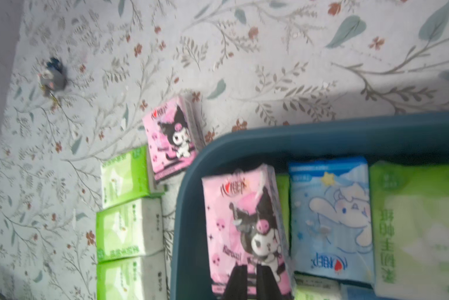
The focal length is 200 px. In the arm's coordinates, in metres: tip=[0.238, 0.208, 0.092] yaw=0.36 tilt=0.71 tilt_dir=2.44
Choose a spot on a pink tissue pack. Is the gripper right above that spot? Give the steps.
Pink tissue pack: at (246, 239)
Spot straight below the gripper: (288, 243)
Error right in the picture ≈ -0.011 m
Error up in the picture ≈ 0.014 m
Picture right, in the arm's axes = (cos(yaw), sin(yaw)) = (cos(0.36), sin(0.36)) = (0.936, 0.352)
Picture up, in the arm's axes = (-sin(yaw), cos(yaw)) = (-0.352, 0.936)
Move = error right * picture right + error up * picture up = -0.011 * (0.936, 0.352) + 0.014 * (-0.352, 0.936) = (-0.015, 0.009) m
Goal = tip + move = (0.238, 0.208) + (-0.015, 0.009) = (0.223, 0.217) m
Length of the move = sqrt((-0.015)^2 + 0.009^2) = 0.017 m
Lined up (within 0.02 m)? 0.017 < 0.02, so yes
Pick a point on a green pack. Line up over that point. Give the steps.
Green pack: at (430, 256)
Spot straight below the gripper: (288, 243)
Error right in the picture ≈ 0.086 m
Error up in the picture ≈ 0.007 m, after correcting for the viewing angle (in raw pixels, the point is below the landing spot)
Picture right, in the arm's axes = (cos(yaw), sin(yaw)) = (cos(0.36), sin(0.36)) = (0.936, 0.352)
Picture up, in the arm's axes = (-sin(yaw), cos(yaw)) = (-0.352, 0.936)
Move = error right * picture right + error up * picture up = 0.086 * (0.936, 0.352) + 0.007 * (-0.352, 0.936) = (0.078, 0.037) m
Goal = tip + move = (0.238, 0.208) + (0.078, 0.037) = (0.316, 0.245) m
Length of the move = sqrt(0.078^2 + 0.037^2) = 0.086 m
Lined up already (within 0.02 m)? 0.086 >= 0.02, so no
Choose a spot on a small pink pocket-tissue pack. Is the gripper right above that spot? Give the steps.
Small pink pocket-tissue pack: at (176, 143)
Spot straight below the gripper: (288, 243)
Error right in the picture ≈ -0.102 m
Error up in the picture ≈ 0.084 m
Picture right, in the arm's axes = (cos(yaw), sin(yaw)) = (cos(0.36), sin(0.36)) = (0.936, 0.352)
Picture up, in the arm's axes = (-sin(yaw), cos(yaw)) = (-0.352, 0.936)
Move = error right * picture right + error up * picture up = -0.102 * (0.936, 0.352) + 0.084 * (-0.352, 0.936) = (-0.125, 0.043) m
Goal = tip + move = (0.238, 0.208) + (-0.125, 0.043) = (0.113, 0.251) m
Length of the move = sqrt((-0.125)^2 + 0.043^2) = 0.132 m
Lined up (within 0.02 m)? 0.132 >= 0.02, so no
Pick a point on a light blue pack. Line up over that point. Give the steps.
Light blue pack: at (330, 206)
Spot straight below the gripper: (288, 243)
Error right in the picture ≈ 0.036 m
Error up in the picture ≈ 0.031 m
Picture right, in the arm's axes = (cos(yaw), sin(yaw)) = (cos(0.36), sin(0.36)) = (0.936, 0.352)
Picture up, in the arm's axes = (-sin(yaw), cos(yaw)) = (-0.352, 0.936)
Move = error right * picture right + error up * picture up = 0.036 * (0.936, 0.352) + 0.031 * (-0.352, 0.936) = (0.023, 0.042) m
Goal = tip + move = (0.238, 0.208) + (0.023, 0.042) = (0.261, 0.250) m
Length of the move = sqrt(0.023^2 + 0.042^2) = 0.048 m
Lined up already (within 0.02 m)? 0.048 >= 0.02, so no
